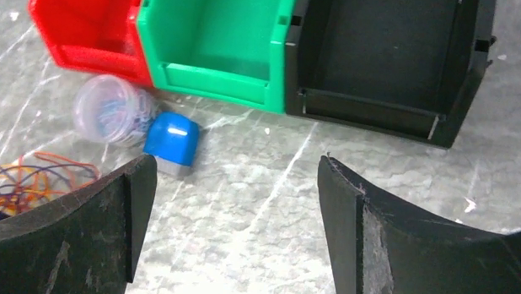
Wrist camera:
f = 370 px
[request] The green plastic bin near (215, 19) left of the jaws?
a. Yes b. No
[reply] a
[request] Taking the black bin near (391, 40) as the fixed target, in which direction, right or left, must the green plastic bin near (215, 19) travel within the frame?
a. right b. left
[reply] a
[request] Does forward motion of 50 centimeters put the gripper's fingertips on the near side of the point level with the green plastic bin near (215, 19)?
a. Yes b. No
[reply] b
